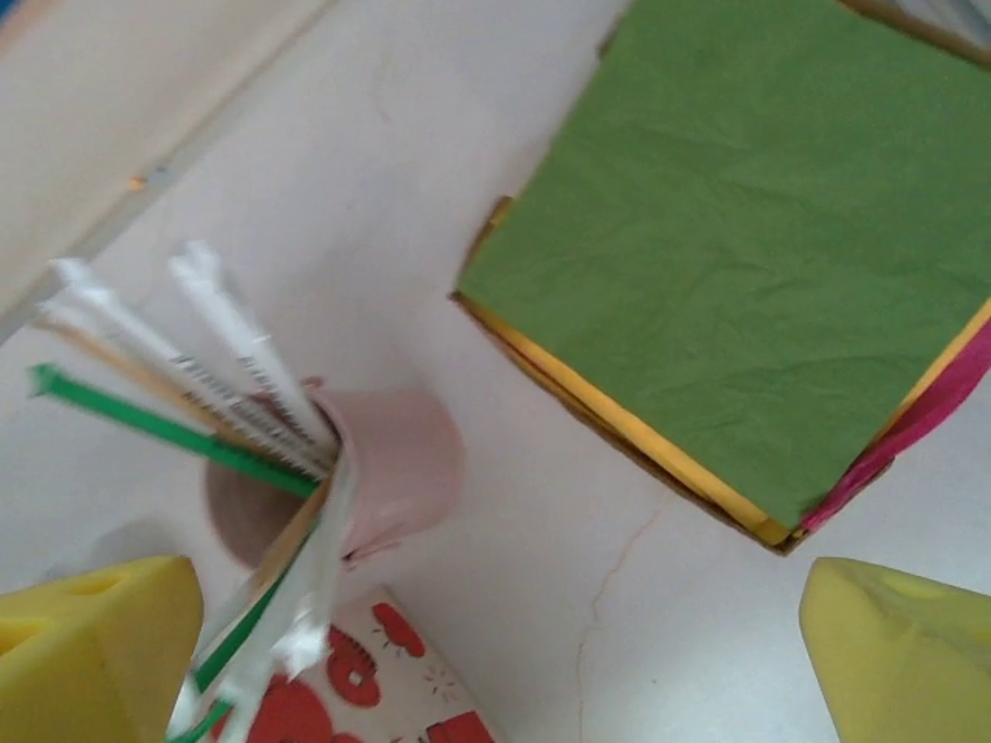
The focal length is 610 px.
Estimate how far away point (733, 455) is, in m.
0.271
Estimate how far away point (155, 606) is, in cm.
8.4
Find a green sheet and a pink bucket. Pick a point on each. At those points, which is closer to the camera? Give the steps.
Green sheet: pixel (745, 240), depth ≈ 27.5 cm
Pink bucket: pixel (400, 440), depth ≈ 31.2 cm
Comparison: 27.5 < 31.2
Closer: green sheet
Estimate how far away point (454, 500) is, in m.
0.372
